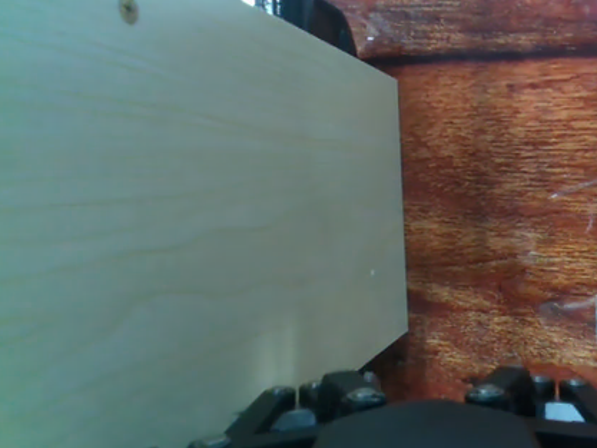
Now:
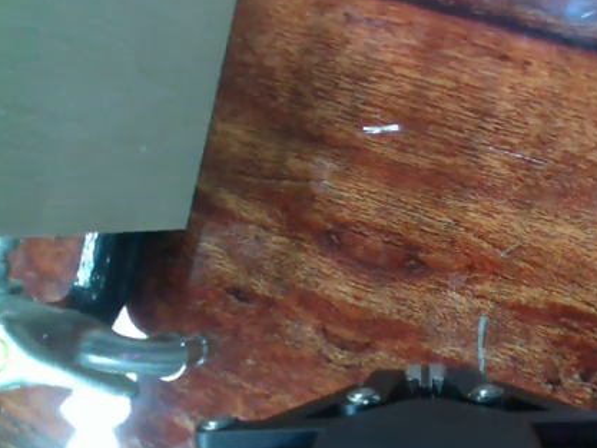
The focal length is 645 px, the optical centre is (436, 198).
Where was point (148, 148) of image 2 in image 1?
[375, 271]
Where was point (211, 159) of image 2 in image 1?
[413, 258]
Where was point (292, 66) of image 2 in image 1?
[468, 149]
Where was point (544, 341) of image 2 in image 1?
out of view
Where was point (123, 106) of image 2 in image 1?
[356, 242]
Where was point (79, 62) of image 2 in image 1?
[326, 219]
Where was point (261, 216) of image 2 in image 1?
[477, 301]
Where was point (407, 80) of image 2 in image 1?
[589, 132]
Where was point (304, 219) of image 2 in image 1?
[521, 294]
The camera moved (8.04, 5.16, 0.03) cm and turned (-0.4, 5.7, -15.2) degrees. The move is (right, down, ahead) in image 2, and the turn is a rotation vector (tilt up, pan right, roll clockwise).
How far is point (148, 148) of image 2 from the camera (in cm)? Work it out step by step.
Same point in image 1: (375, 271)
Lens distortion: small
Without the rotation = (375, 271) rotated by (0.4, -5.7, 15.2) degrees = (293, 240)
Shift in x = 293 − 148 = 145 px
Pixels from centre = 293 − 436 = -143 px
Depth = (focal length × move right − pixels from centre × move ahead) / shift = (645 × 8.04 − (-143) × 0.03) / 145 = (5185.8 − (-4.29)) / 145 = 5190.09 / 145 = 35.8 cm
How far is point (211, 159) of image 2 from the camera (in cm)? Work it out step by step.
Same point in image 1: (413, 258)
Lens distortion: small
Without the rotation = (413, 258) rotated by (0.4, -5.7, 15.2) degrees = (335, 237)
Shift in x = 335 − 211 = 124 px
Pixels from centre = 335 − 436 = -101 px
Depth = (focal length × move right − pixels from centre × move ahead) / shift = (645 × 8.04 − (-101) × 0.03) / 124 = (5185.8 − (-3.03)) / 124 = 5188.83 / 124 = 41.8 cm
